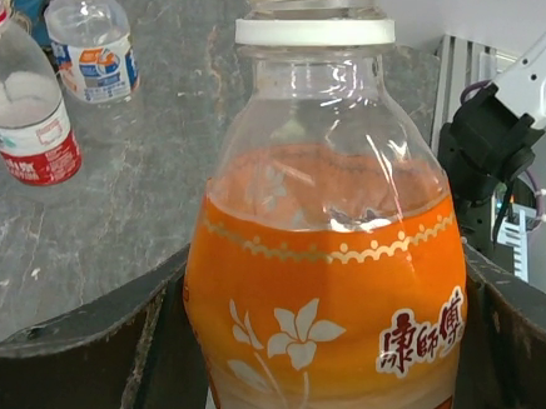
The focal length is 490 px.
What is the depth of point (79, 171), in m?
0.522
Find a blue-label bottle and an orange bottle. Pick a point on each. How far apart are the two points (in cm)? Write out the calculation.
Blue-label bottle: pixel (92, 33), depth: about 43.9 cm
Orange bottle: pixel (326, 302), depth: about 8.1 cm
Offset across the image: about 26.5 cm
Depth offset = 43.9 - 8.1 = 35.8 cm
Distance = sqrt(offset across the image^2 + depth offset^2) = sqrt(26.5^2 + 35.8^2) = 44.5 cm
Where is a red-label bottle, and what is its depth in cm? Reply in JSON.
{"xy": [16, 95], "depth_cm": 37.8}
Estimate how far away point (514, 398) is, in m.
0.082
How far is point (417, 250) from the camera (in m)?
0.085
